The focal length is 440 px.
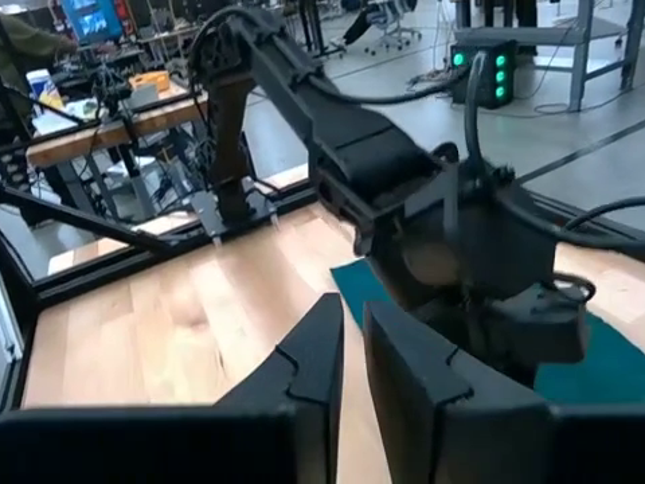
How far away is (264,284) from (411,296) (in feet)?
1.135

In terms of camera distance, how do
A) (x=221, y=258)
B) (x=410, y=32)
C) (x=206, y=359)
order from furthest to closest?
(x=410, y=32), (x=221, y=258), (x=206, y=359)

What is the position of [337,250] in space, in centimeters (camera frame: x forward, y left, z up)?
(65.8, -2.3, -1.3)

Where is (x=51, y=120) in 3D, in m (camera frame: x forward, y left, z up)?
(1.855, 1.174, 0.527)

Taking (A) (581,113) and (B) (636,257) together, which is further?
(A) (581,113)

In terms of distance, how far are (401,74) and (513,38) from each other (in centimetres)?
152.9

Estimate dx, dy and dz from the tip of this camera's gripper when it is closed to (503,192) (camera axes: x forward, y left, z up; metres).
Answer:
(0.134, -0.092, 0.045)

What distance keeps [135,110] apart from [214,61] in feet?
5.027

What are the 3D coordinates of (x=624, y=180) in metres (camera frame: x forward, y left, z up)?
(2.272, -1.572, 0.319)

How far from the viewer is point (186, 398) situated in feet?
1.540

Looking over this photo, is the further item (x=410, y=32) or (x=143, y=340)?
(x=410, y=32)

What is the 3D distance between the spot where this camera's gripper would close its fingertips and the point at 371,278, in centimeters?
47.7

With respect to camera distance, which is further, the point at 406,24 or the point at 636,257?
the point at 406,24

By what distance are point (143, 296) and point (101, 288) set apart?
0.318ft

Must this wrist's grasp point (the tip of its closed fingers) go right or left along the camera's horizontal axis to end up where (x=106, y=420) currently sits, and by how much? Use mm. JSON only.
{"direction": "left", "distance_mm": 26}

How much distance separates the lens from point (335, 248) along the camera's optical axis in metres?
0.666

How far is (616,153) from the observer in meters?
2.525

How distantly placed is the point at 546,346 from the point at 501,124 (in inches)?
130.03

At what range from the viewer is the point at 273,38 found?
15.22 inches

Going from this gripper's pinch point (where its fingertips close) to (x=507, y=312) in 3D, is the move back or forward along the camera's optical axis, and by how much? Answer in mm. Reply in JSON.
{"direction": "forward", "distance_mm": 174}

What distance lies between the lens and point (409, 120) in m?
3.597

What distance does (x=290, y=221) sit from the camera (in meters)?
0.766

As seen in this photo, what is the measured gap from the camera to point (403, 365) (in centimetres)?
7.8

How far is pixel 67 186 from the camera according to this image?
1.780m

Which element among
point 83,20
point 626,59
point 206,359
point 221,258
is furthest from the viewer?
point 626,59

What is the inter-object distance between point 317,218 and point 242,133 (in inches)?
7.48

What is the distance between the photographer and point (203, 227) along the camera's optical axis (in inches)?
30.43
